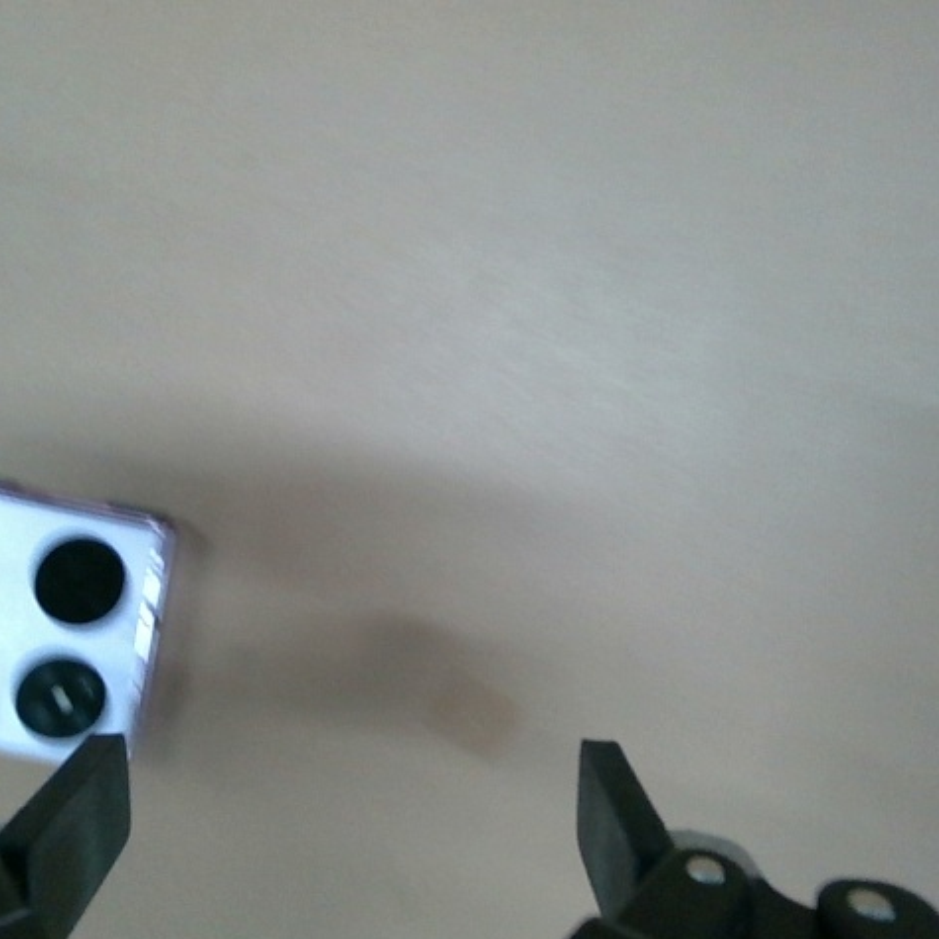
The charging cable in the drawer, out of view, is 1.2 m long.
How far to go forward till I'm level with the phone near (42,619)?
The forward distance from the fingertips along the gripper's pointing direction to the phone near (42,619) is 78mm.
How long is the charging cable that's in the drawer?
The charging cable in the drawer is 1.2 m long.
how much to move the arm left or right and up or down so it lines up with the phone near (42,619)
The end effector points straight at the phone near (42,619) after shifting 104mm left and 6mm up.
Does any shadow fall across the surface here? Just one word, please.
Yes
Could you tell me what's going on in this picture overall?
A plain beige surface fills most of the view, with soft shadows across it. At the left edge is part of a pale, shiny object with two round black circles, which looks like the back of a phone. Two dark gripper fingers reach in from the bottom.
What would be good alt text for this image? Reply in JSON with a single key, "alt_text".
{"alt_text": "Dark gripper fingers over a plain beige surface, with a pale object bearing two black circles at the left edge"}
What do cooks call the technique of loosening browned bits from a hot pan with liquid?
Deglazing
